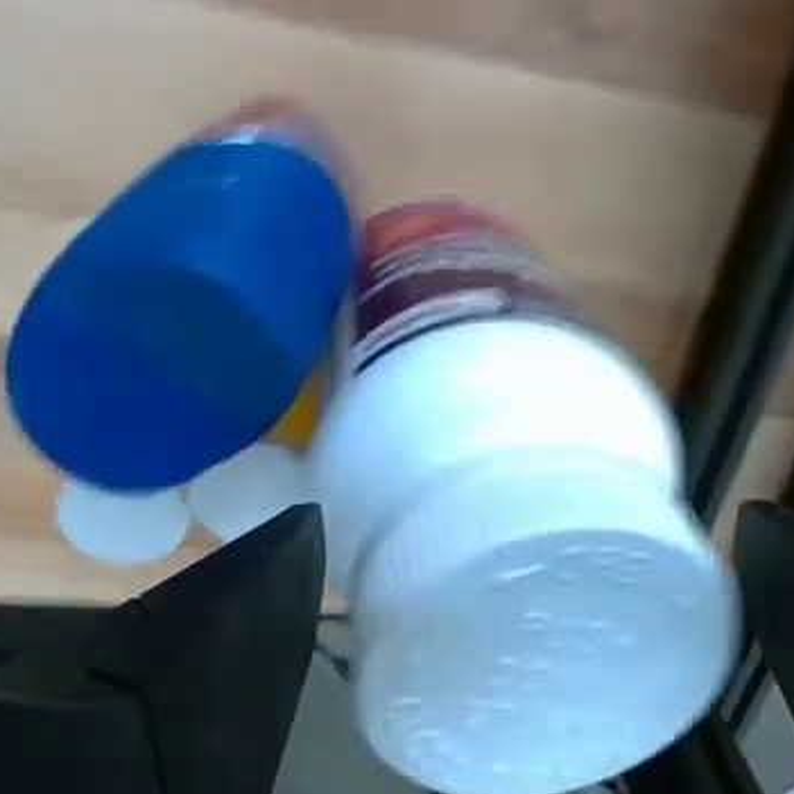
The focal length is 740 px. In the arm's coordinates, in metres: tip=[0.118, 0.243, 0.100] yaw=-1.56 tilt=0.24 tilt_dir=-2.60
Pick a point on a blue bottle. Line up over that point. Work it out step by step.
Blue bottle: pixel (186, 286)
Where the gripper would land: (541, 531)
Gap right in the image ~ -0.050 m
Gap up in the image ~ 0.031 m
Image right, in the arm's axes = (cos(yaw), sin(yaw)) = (cos(-1.56), sin(-1.56)) = (0.011, -1.000)
Image up, in the arm's axes = (-sin(yaw), cos(yaw)) = (1.000, 0.011)
Move = gap right * image right + gap up * image up = -0.050 * (0.011, -1.000) + 0.031 * (1.000, 0.011) = (0.030, 0.050) m
Target = tip + move = (0.118, 0.243) + (0.030, 0.050) = (0.148, 0.293) m
Distance to move = sqrt(0.030**2 + 0.050**2) = 0.058 m
Lined up before the move (within 0.02 m)? 0.058 >= 0.02, so no
